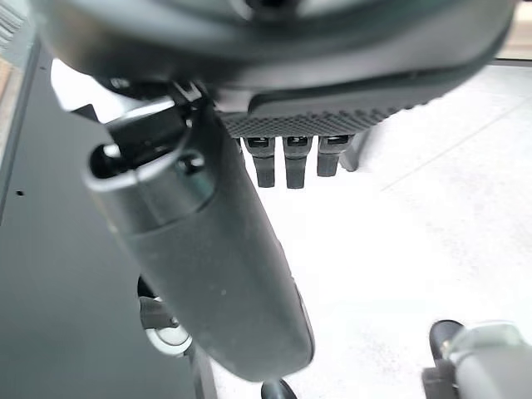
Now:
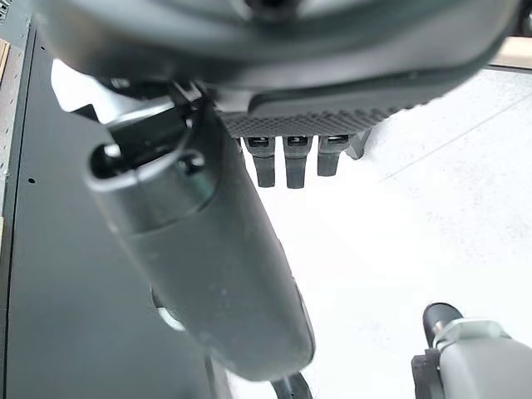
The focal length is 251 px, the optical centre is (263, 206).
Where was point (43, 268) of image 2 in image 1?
[24, 283]
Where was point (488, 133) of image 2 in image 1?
[483, 142]
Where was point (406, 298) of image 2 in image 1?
[410, 315]
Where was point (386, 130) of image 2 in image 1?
[380, 142]
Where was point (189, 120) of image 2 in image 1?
on the gripper
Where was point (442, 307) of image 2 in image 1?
[449, 325]
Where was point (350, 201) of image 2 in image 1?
[346, 214]
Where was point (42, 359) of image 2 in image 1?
[15, 381]
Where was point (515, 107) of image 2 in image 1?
[509, 116]
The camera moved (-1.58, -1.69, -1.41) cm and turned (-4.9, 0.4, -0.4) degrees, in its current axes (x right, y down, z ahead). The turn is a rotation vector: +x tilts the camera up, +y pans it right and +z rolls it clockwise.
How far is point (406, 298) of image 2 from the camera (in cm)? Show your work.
Same point in image 1: (410, 315)
Lens distortion: small
Without the rotation = (410, 315) rotated by (4.9, -0.4, 0.4) degrees = (402, 291)
Shift in y = 291 - 298 = -7 px, too small to triangulate
Estimated depth: about 46.5 cm
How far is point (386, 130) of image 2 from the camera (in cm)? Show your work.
Same point in image 1: (380, 142)
Lens distortion: small
Without the rotation = (380, 142) rotated by (4.9, -0.4, 0.4) degrees = (381, 120)
Shift in y = 120 - 130 = -10 px
Pixels from centre = 120 - 206 = -86 px
Depth = (focal length * move down - pixels from centre * move ahead) / shift = (251 * (-1.69) - (-86) * (-1.41)) / (-10) = (-424.19 - 121.26) / (-10) = -545.45 / (-10) = 54.5 cm
